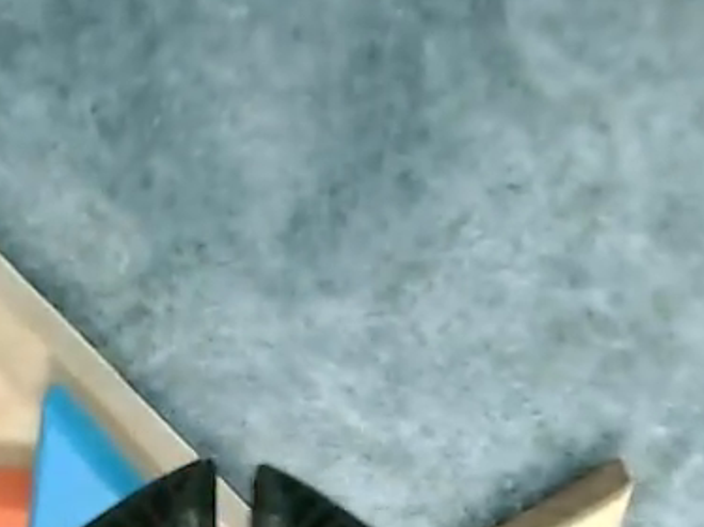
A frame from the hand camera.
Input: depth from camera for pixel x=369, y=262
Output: About 13.0 cm.
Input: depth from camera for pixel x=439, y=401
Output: About 14.0 cm.
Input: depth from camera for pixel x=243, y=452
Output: About 14.6 cm.
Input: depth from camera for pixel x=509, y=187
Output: About 12.4 cm.
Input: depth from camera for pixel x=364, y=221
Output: About 12.7 cm.
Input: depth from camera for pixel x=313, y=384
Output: About 13.9 cm.
